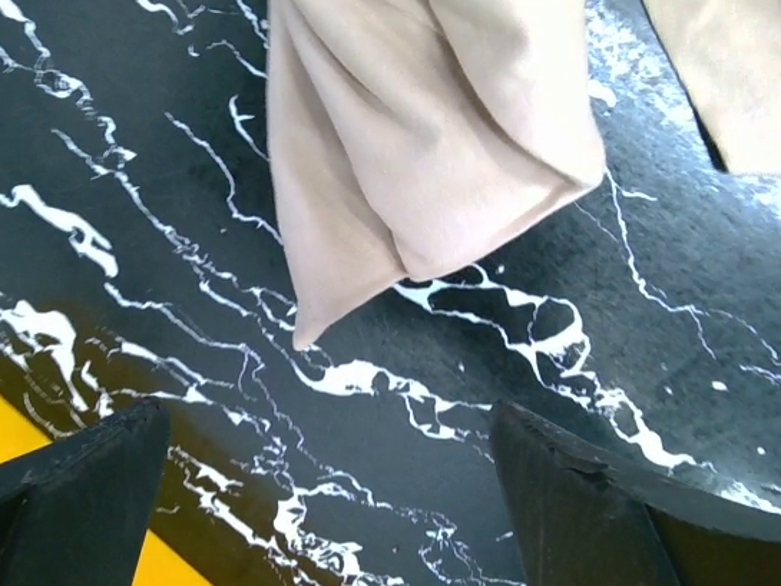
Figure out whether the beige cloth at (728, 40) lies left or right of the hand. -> The answer is right.
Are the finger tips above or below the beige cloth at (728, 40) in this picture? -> The finger tips appear below the beige cloth at (728, 40) in the picture.
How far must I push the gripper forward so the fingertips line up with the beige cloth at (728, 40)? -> 7.7 centimeters from the fingertips.
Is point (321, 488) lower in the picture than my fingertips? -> Yes.
